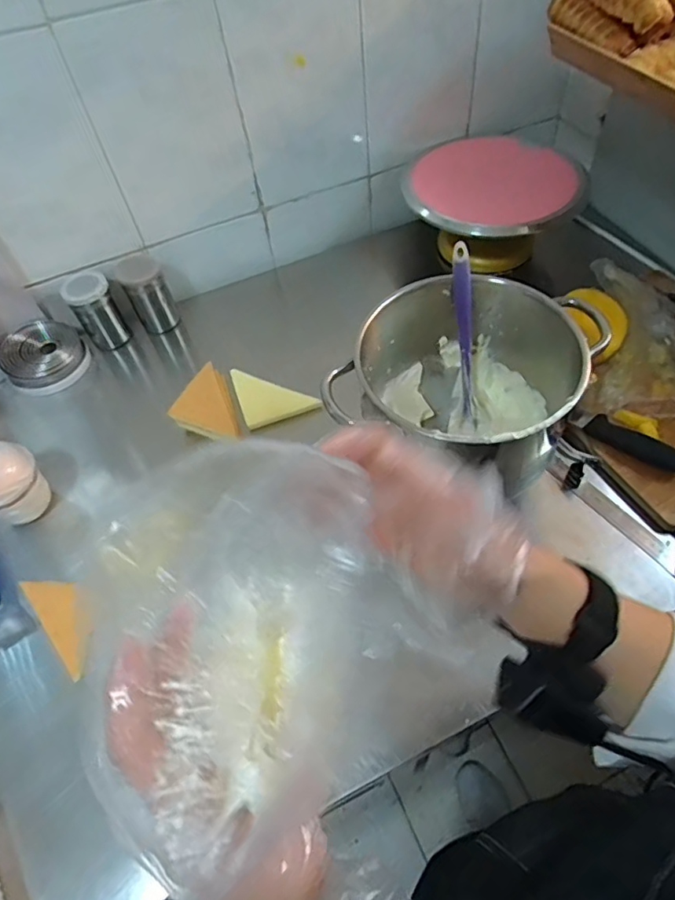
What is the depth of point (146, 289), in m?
0.876
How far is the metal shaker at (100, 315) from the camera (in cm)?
89.4
